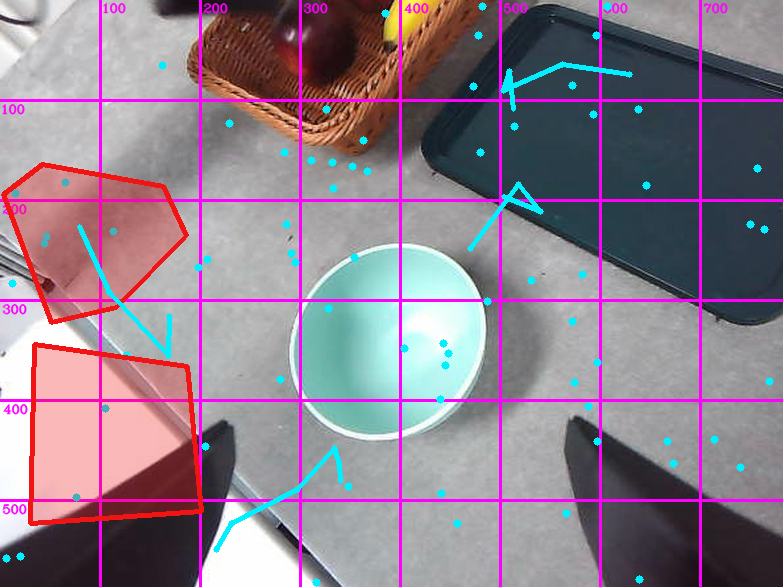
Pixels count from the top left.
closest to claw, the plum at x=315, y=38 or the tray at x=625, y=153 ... tray
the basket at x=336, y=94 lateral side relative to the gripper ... left
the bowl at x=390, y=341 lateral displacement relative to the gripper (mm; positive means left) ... 7
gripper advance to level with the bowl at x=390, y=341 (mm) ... 256
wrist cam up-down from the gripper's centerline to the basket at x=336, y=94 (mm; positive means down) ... -49
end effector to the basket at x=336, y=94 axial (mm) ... 424
